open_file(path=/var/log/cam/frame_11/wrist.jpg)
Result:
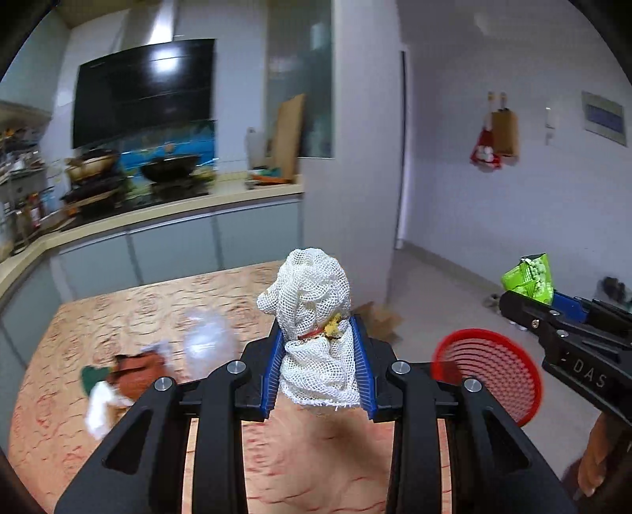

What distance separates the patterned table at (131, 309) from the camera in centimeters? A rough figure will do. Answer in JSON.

{"estimate_cm": 38}

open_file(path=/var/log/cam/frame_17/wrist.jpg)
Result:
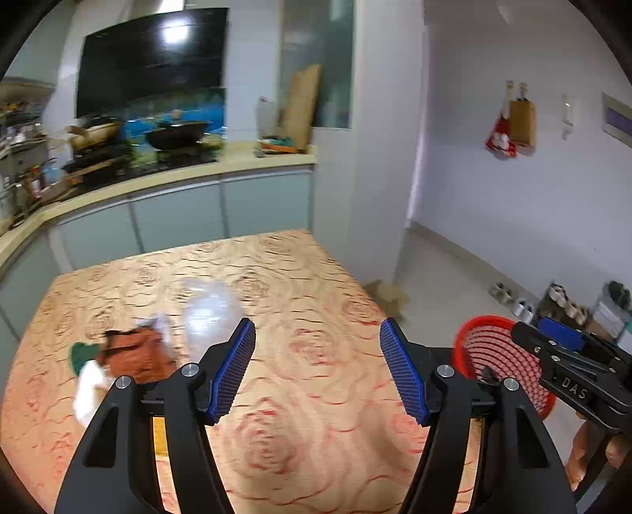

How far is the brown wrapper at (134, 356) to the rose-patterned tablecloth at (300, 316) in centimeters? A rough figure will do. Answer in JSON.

{"estimate_cm": 21}

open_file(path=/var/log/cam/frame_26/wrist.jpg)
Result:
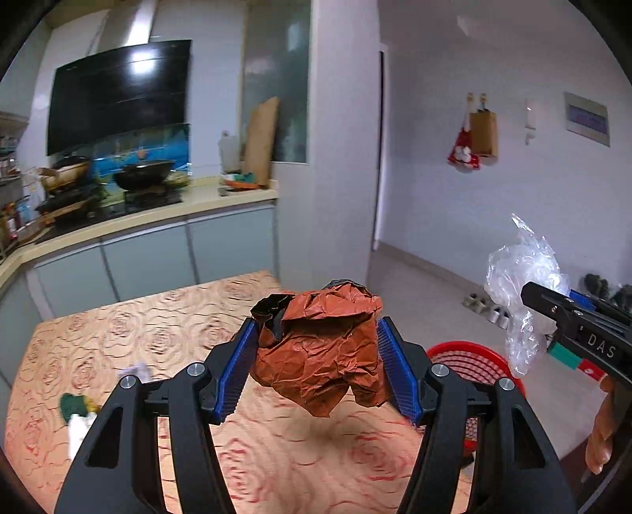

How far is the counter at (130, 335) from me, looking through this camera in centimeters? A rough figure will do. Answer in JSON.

{"estimate_cm": 33}

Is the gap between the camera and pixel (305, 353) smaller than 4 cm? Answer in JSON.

{"estimate": false}

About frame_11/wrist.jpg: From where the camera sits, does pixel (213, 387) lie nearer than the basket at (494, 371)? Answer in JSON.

{"estimate": true}

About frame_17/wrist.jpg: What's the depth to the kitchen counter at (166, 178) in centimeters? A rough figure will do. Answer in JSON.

{"estimate_cm": 71}

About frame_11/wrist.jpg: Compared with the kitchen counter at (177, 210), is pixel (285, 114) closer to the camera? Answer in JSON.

{"estimate": false}

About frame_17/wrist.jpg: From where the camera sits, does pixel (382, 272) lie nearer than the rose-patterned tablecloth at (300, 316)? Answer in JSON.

{"estimate": false}

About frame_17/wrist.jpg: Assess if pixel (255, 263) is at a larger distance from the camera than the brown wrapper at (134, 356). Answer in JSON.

{"estimate": true}

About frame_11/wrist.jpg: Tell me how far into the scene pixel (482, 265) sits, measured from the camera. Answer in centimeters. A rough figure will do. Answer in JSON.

{"estimate_cm": 165}

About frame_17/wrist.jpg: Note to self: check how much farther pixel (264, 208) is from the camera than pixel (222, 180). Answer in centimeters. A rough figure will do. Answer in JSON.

{"estimate_cm": 14}

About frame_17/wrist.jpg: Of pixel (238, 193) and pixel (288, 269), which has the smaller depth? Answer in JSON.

{"estimate": "pixel (288, 269)"}

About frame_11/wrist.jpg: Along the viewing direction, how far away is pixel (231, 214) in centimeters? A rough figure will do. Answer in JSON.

{"estimate_cm": 92}

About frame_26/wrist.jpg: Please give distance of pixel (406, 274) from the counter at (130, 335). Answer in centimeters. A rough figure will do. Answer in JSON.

{"estimate_cm": 198}

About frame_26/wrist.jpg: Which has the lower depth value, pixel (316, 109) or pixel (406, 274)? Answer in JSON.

{"estimate": "pixel (316, 109)"}

